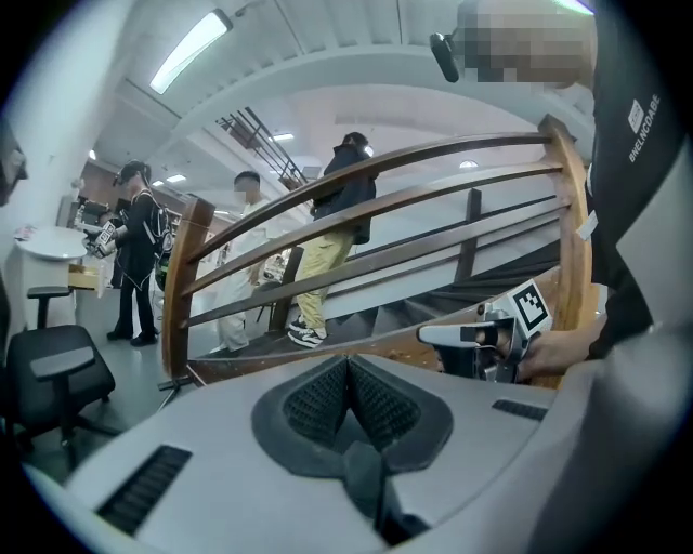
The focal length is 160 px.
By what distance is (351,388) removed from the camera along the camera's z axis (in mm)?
98

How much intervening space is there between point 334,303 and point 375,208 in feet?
5.304

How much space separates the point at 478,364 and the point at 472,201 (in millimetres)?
2286

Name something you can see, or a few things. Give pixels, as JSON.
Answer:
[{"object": "stairs", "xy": [394, 315]}]

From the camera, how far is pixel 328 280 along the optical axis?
1.864ft

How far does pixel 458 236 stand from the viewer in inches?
18.94

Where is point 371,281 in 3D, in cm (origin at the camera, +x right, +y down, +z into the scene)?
(31.4, 10.0, 193.8)

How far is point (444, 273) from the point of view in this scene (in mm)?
1756

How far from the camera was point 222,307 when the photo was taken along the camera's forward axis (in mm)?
681

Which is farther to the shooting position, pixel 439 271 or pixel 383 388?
pixel 439 271

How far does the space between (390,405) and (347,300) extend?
1.945 metres

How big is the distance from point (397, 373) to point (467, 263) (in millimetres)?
2097

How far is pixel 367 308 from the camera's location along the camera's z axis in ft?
6.238

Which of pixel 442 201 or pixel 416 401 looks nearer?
pixel 416 401

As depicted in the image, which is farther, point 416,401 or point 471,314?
point 471,314

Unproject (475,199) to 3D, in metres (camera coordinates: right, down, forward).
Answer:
(1.651, -0.939, 1.658)

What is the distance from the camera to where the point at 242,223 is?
682mm

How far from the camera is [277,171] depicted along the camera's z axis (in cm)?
377.5
